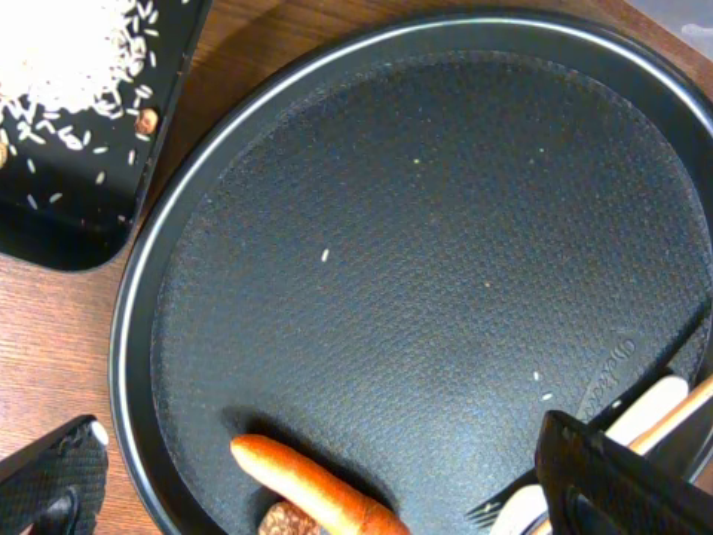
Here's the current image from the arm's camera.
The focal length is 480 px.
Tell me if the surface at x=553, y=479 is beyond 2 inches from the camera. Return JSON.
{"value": true}

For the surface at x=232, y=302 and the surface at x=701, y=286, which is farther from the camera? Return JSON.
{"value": "surface at x=701, y=286"}

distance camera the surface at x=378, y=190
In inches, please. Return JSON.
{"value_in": 9.5}

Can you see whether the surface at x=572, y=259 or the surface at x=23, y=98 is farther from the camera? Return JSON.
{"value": "surface at x=572, y=259"}

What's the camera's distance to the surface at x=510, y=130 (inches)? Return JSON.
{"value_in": 9.7}

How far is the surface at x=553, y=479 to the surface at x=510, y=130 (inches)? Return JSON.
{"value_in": 7.6}

